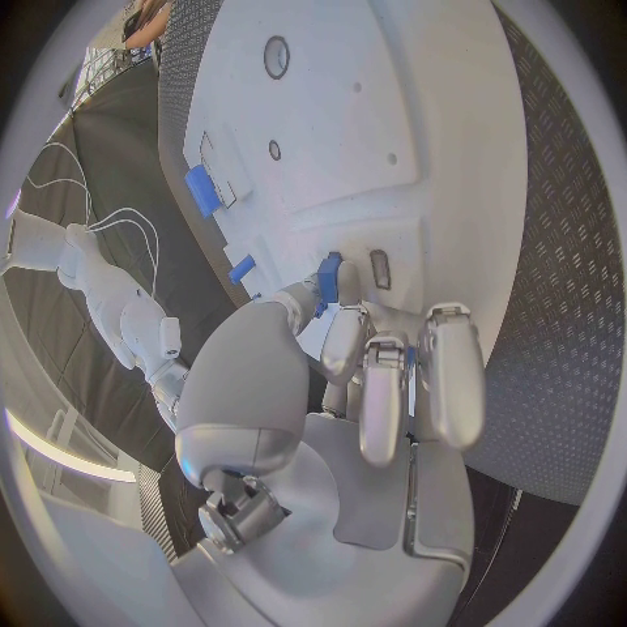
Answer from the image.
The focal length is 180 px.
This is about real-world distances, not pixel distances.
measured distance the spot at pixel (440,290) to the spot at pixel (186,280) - 1.180 m
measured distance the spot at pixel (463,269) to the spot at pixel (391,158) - 0.059 m
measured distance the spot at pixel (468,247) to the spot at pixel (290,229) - 0.140 m
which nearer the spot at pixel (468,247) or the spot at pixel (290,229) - the spot at pixel (468,247)
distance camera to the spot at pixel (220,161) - 0.131 m
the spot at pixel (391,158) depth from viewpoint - 0.064 m
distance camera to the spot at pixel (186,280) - 0.888 m
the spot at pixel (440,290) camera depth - 0.091 m
